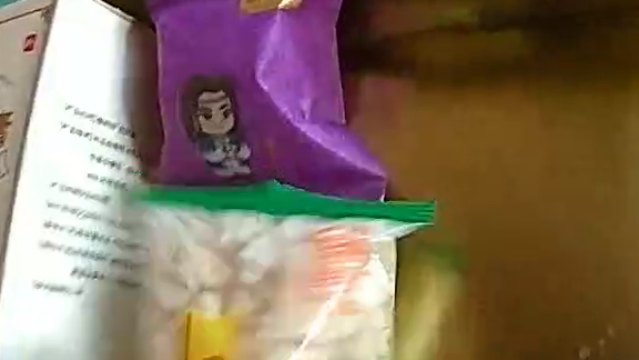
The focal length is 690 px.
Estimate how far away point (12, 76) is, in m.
0.154
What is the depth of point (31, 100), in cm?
14.7
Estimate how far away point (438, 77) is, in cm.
16.3
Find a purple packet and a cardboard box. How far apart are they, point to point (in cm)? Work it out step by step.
Purple packet: pixel (247, 58), depth ≈ 13.9 cm
Cardboard box: pixel (19, 275), depth ≈ 14.3 cm
Difference across the image ≈ 6.7 cm
Depth difference = 14.3 − 13.9 = 0.4 cm
Distance = √(difference across the image² + depth difference²) = √(6.7² + 0.4²) = 6.7 cm
